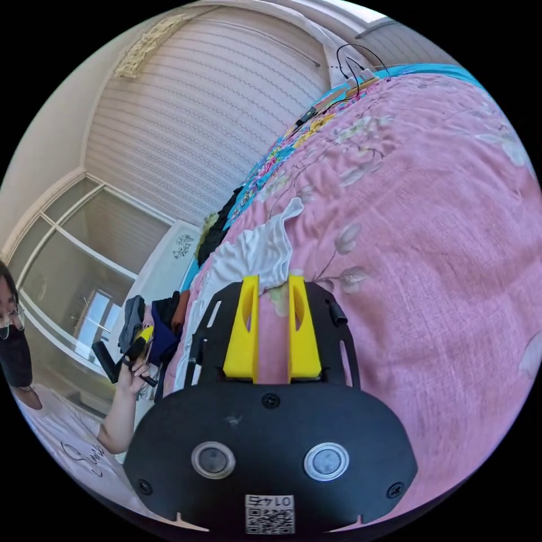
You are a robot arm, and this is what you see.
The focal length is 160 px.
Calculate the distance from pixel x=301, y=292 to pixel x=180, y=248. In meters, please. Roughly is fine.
1.66 meters
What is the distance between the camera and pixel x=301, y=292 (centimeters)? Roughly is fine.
10 centimeters
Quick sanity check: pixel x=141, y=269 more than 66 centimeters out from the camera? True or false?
true
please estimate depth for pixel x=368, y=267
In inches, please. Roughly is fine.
4 inches
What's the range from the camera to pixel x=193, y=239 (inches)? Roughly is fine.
62 inches
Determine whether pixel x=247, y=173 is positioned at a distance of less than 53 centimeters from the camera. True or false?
false
